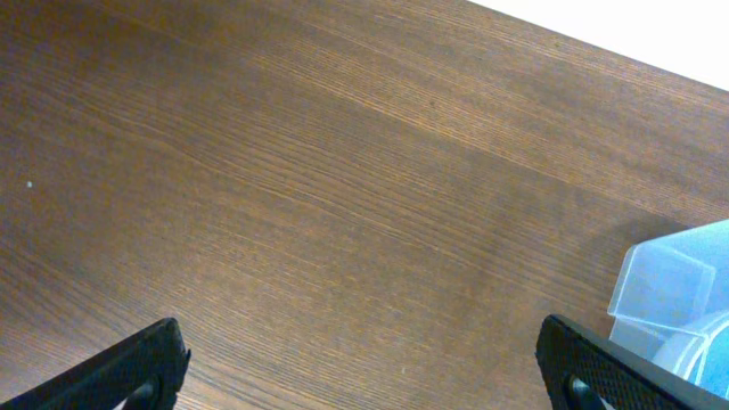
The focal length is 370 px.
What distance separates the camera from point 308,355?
29.6 centimetres

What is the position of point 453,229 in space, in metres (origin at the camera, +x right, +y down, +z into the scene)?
(0.075, 0.020, 0.319)

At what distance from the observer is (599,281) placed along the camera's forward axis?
0.31 m

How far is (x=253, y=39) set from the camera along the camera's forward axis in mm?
353

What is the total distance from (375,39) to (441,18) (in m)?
0.07

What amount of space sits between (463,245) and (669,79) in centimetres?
26.4

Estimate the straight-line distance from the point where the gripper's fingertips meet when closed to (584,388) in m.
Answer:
0.05

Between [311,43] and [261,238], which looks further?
[311,43]

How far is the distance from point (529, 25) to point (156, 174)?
0.38 m

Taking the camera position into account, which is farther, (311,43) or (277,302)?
(311,43)

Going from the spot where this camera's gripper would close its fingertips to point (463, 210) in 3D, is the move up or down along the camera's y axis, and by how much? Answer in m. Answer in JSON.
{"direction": "up", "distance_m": 0.030}

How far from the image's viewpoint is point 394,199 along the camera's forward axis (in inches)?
12.73

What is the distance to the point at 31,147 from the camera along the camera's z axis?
12.86 inches

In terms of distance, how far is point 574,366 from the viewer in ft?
0.26

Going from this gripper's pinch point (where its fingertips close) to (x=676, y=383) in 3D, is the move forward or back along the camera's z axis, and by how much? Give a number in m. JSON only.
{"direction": "back", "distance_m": 0.034}

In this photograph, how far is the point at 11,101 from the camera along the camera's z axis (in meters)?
0.34

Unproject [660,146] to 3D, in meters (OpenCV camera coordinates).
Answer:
(0.271, -0.055, 0.338)

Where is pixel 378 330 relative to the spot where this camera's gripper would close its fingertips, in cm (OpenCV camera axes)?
(1.1, 6.8, 20.6)

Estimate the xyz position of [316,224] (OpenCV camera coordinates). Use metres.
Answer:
(-0.043, 0.016, 0.318)

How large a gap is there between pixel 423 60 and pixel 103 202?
12.40 inches

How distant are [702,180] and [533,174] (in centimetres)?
15.5

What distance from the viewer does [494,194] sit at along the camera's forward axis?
32.6cm

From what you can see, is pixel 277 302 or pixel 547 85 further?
pixel 547 85

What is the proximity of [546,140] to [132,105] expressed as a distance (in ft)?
1.25

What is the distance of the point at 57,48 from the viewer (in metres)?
0.35
